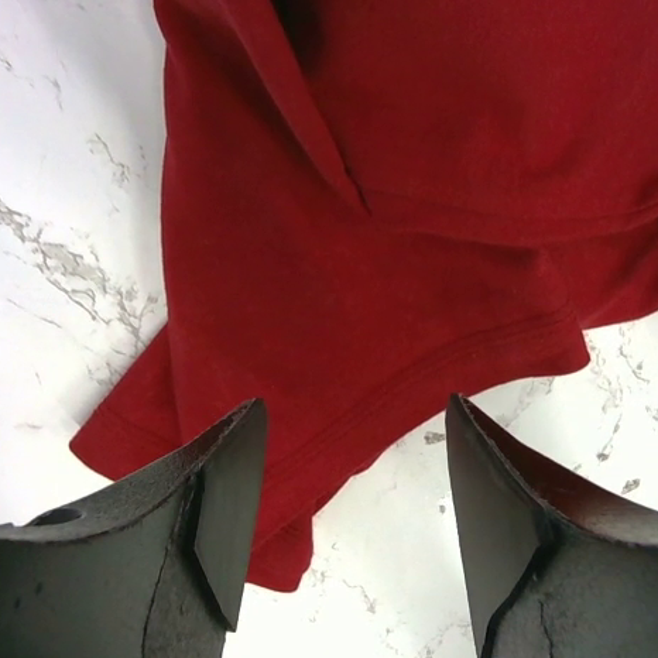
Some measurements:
Which answer, left or right, is the mistaken side of the gripper where the marble at (33, 123) sits in the camera view?
Answer:
right
To reach the marble at (33, 123) from the image centre, should the gripper move towards or away from the image's right edge?
Answer:
away from
